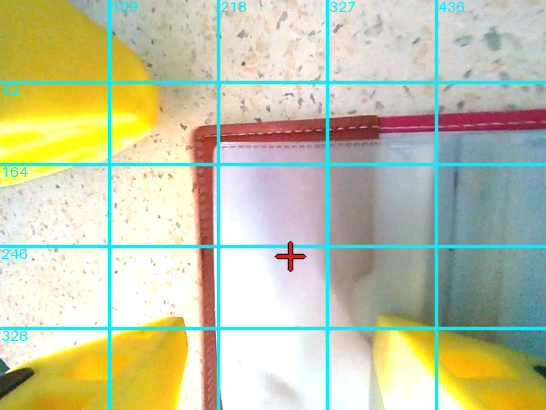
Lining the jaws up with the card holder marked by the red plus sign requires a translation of 0.00 meters right and 0.01 meters up.
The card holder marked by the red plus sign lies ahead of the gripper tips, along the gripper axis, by 0.02 meters.
